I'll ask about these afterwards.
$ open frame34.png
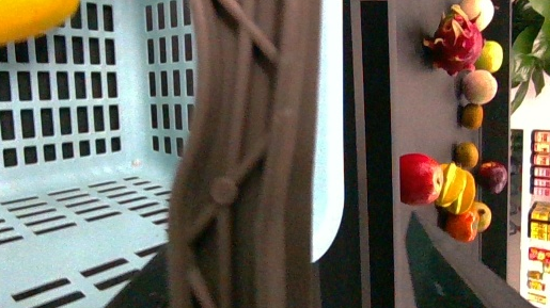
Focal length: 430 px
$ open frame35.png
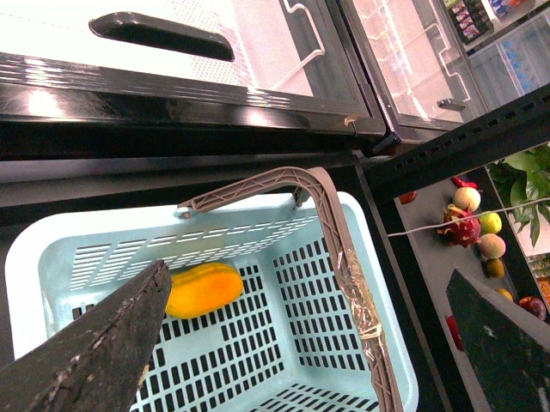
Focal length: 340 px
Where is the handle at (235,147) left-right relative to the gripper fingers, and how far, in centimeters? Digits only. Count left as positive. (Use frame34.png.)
1.5
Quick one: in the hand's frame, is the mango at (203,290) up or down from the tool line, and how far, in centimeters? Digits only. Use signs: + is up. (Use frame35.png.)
-24.3
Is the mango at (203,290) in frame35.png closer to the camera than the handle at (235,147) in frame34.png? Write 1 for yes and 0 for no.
0
